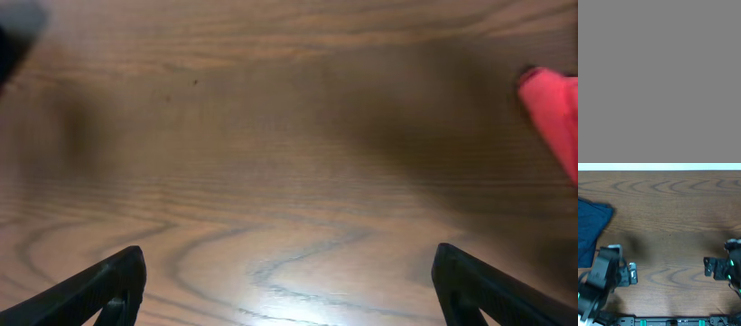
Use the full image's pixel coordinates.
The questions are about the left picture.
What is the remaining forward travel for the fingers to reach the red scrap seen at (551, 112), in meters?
0.161 m

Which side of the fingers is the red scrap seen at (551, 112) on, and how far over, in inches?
right by 8.4 in

